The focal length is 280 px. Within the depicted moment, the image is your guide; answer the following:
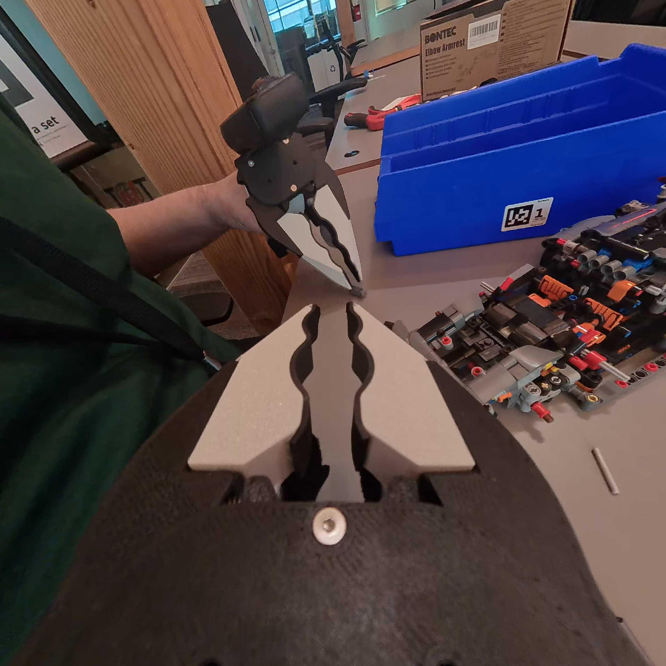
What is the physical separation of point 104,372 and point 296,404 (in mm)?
187

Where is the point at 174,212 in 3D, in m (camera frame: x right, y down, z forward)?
(-0.194, -0.148, 0.343)

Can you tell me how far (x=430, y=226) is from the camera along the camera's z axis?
30.5 cm

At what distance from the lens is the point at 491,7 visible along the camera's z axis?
0.57 metres

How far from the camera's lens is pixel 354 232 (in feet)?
1.35

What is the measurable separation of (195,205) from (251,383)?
331 millimetres

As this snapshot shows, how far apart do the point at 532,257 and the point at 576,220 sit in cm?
5.5

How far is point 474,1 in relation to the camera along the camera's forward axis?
0.59 m

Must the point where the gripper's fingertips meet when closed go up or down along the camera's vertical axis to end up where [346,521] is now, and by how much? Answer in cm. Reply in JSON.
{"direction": "down", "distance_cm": 4.9}

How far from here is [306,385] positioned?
0.853 feet

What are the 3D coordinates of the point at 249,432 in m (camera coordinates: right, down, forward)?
(-0.021, 0.025, 0.070)

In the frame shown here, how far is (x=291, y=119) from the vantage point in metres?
0.19

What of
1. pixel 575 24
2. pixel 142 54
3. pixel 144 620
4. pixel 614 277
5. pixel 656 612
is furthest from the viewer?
pixel 575 24

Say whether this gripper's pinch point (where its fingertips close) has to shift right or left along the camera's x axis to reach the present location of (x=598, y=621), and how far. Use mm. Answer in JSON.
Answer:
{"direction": "right", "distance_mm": 40}

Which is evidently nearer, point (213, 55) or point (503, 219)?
point (503, 219)

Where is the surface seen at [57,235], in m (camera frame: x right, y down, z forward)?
(-0.195, -0.069, 0.198)

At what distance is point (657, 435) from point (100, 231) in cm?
42.3

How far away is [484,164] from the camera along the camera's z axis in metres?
0.25

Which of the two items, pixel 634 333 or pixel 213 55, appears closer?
pixel 634 333

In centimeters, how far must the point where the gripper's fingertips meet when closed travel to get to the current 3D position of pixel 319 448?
12.3

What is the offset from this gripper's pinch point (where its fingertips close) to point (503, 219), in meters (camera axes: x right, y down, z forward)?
(0.176, -0.103, 0.137)

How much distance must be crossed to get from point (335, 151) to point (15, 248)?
65.5 cm

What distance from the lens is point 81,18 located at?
373 mm

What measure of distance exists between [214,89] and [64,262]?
45.9cm

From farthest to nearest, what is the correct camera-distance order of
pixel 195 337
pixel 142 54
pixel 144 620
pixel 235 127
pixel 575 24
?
pixel 575 24 → pixel 142 54 → pixel 195 337 → pixel 235 127 → pixel 144 620

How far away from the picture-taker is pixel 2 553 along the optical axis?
12.4 centimetres
